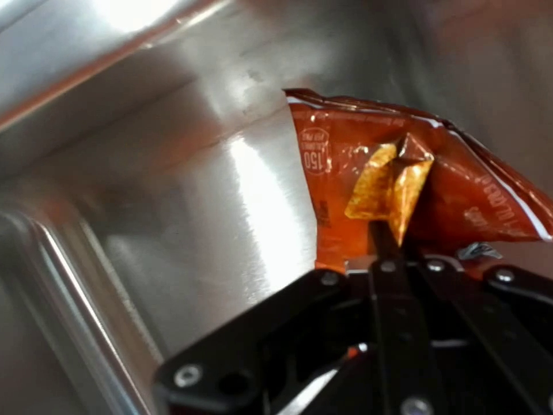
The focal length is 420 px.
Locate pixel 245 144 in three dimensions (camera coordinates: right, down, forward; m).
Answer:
(-0.017, -0.034, 0.230)

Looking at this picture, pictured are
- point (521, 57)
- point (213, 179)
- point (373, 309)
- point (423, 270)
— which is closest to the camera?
point (373, 309)

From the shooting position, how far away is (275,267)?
24.4 centimetres

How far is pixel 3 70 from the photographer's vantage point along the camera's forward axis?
0.147 metres

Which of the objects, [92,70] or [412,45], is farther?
[412,45]

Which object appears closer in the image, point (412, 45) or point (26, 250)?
point (412, 45)

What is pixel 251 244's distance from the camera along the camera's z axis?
244mm

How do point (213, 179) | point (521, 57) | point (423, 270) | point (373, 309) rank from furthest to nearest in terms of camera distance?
point (213, 179) > point (521, 57) > point (423, 270) > point (373, 309)

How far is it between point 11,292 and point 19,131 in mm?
123

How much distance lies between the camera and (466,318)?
0.302 ft

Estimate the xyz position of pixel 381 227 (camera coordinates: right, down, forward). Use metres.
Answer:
(0.039, 0.007, 0.155)

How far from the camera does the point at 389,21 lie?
197mm

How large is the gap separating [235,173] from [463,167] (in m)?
0.130

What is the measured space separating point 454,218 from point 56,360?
238 mm

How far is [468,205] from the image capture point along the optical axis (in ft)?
0.457

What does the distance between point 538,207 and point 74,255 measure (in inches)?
9.49

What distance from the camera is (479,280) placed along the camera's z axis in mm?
125

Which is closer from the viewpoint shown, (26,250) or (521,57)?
(521,57)

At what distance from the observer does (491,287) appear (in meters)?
0.113

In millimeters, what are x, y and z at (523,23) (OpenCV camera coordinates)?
(111, -83, 183)

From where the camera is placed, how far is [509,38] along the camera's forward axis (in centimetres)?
18.6

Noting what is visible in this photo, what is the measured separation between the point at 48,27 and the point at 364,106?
4.13 inches

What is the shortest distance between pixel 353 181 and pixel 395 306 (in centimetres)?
6.4
